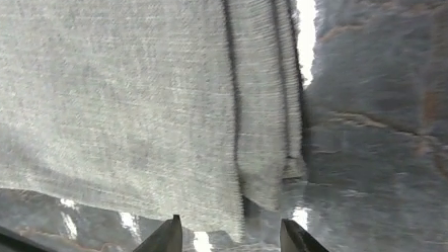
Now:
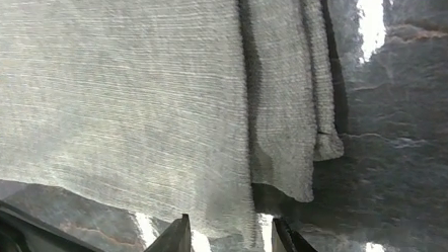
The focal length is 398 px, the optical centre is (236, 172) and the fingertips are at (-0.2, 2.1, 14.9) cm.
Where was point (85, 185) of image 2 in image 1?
[66, 188]
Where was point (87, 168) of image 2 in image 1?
[68, 172]
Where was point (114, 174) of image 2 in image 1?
[95, 178]
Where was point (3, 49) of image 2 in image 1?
out of view
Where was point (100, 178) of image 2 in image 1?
[83, 181]
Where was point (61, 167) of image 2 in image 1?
[41, 169]
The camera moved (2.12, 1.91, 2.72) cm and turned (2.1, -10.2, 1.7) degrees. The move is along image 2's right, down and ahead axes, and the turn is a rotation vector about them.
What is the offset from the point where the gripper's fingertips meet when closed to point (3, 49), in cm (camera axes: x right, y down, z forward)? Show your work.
Same point in image 1: out of view, so can't triangulate
Estimated depth ~ 21.2 cm
Right of the camera ~ -12.6 cm
Down from the camera ~ -6.7 cm
From the fingertips = (right, down, depth) - fingertips = (-12.6, -6.7, 21.2) - (-0.2, 2.1, 14.9) = (-12.4, -8.8, 6.3) cm
Between the fingers? no
